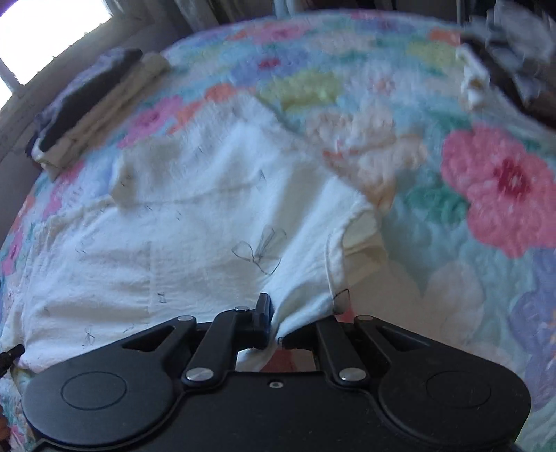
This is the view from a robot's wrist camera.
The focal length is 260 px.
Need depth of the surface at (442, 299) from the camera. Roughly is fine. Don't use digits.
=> One hundred fifty-three millimetres
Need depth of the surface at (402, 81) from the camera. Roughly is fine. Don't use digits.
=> Two hundred eighty-three millimetres
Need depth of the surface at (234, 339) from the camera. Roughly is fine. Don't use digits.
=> Seventy-eight millimetres
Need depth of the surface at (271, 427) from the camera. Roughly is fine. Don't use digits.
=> Forty-two millimetres
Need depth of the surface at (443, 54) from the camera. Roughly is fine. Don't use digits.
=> Three hundred seven millimetres
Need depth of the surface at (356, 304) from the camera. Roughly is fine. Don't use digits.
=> One hundred seventy-one millimetres
